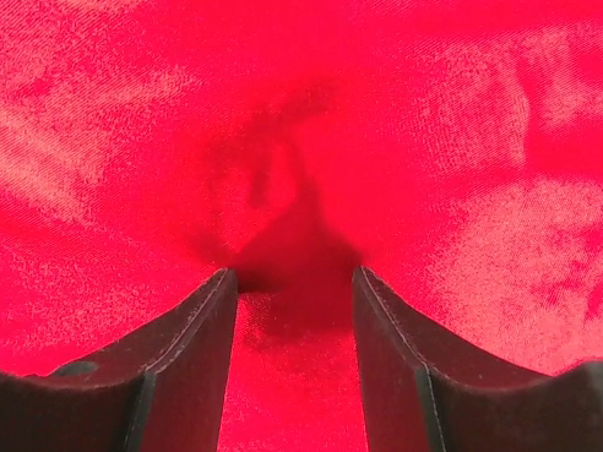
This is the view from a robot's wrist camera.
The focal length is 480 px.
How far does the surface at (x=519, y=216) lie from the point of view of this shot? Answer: 5.8 in
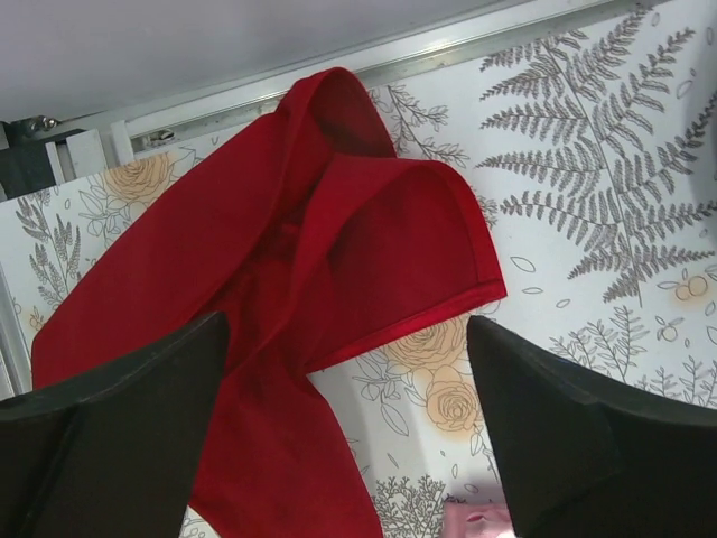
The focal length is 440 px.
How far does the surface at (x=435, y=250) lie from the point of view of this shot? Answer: 7.9 in
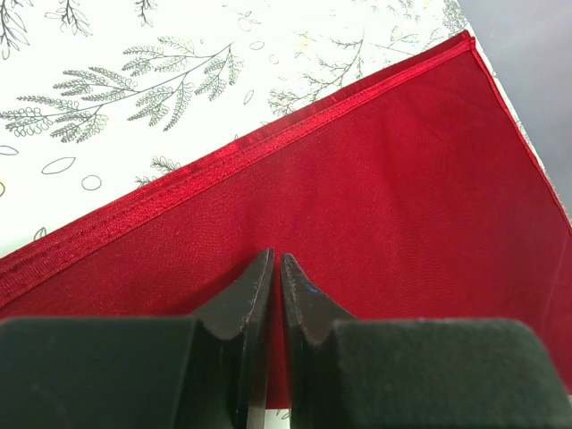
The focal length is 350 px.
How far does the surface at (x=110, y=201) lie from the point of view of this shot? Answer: 4.9 in
